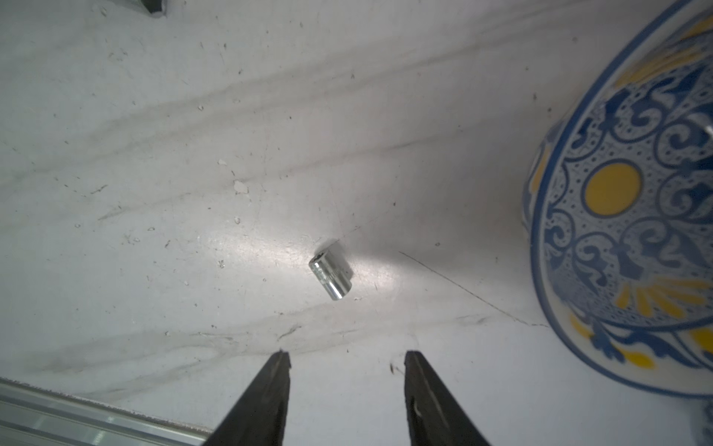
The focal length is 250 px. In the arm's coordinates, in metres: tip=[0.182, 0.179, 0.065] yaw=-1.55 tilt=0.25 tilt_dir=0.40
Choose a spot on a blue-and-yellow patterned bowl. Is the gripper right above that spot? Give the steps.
Blue-and-yellow patterned bowl: at (624, 215)
Spot straight below the gripper: (358, 291)
Error right in the picture: about 0.125 m
Error up in the picture: about 0.048 m
Picture right, in the arm's axes = (cos(yaw), sin(yaw)) = (cos(-1.55), sin(-1.55)) = (0.021, -1.000)
Picture up, in the arm's axes = (-sin(yaw), cos(yaw)) = (1.000, 0.021)
Move = error right * picture right + error up * picture up = 0.125 * (0.021, -1.000) + 0.048 * (1.000, 0.021) = (0.051, -0.124) m
New position = tip + move = (0.182, 0.179) + (0.051, -0.124) = (0.233, 0.055) m
Length of the move = sqrt(0.051^2 + (-0.124)^2) = 0.134 m
Lined up (within 0.02 m)? 0.134 >= 0.02, so no
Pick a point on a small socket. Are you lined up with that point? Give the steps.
Small socket: at (331, 275)
Spot straight below the gripper: (358, 291)
Error right in the picture: about -0.015 m
Error up in the picture: about 0.013 m
Picture right, in the arm's axes = (cos(yaw), sin(yaw)) = (cos(-1.55), sin(-1.55)) = (0.021, -1.000)
Picture up, in the arm's axes = (-sin(yaw), cos(yaw)) = (1.000, 0.021)
Move = error right * picture right + error up * picture up = -0.015 * (0.021, -1.000) + 0.013 * (1.000, 0.021) = (0.013, 0.015) m
New position = tip + move = (0.182, 0.179) + (0.013, 0.015) = (0.195, 0.194) m
Length of the move = sqrt(0.013^2 + 0.015^2) = 0.01985 m
Lined up (within 0.02 m)? 0.01985 < 0.02, so yes
